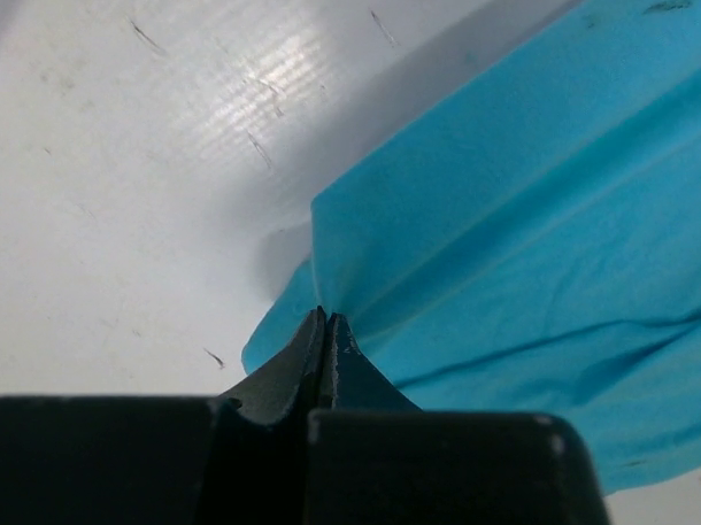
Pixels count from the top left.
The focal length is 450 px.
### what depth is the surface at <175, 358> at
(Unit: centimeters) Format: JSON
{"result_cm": 22.3}

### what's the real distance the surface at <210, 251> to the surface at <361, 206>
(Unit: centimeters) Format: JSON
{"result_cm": 7.5}

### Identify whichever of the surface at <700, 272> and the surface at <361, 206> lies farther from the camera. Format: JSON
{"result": "surface at <700, 272>"}

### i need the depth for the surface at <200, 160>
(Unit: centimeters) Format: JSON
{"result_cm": 18.2}

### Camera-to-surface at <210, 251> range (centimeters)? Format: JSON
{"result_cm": 19.8}

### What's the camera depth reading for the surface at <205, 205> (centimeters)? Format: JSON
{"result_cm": 18.9}

